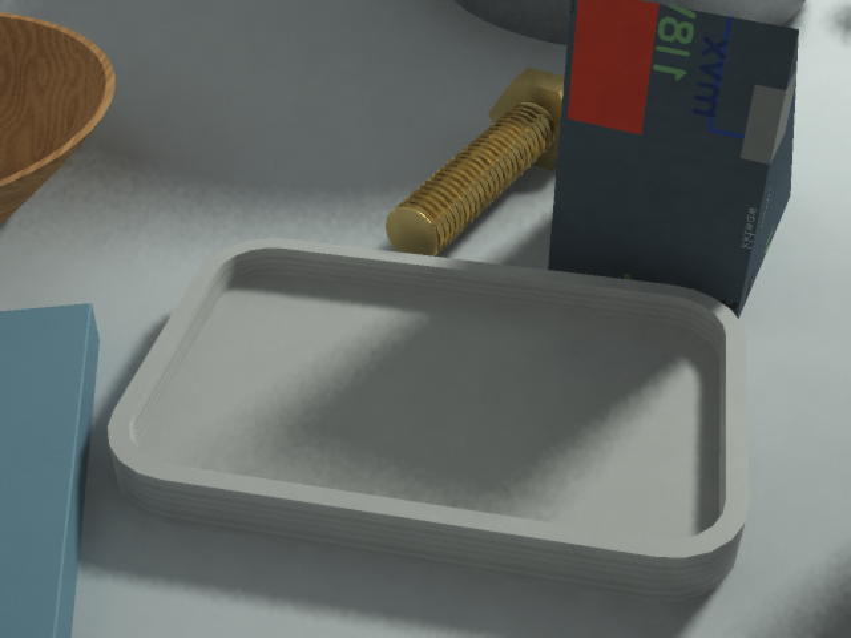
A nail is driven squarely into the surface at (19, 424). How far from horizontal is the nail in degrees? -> 90
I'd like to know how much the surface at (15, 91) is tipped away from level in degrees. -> 45
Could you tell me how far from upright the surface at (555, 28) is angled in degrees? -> 26
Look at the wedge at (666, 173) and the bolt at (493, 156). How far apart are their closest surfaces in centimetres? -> 1.1
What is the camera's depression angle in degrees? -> 38
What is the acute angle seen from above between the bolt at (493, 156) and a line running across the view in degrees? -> 59
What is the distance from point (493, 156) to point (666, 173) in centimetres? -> 7.2
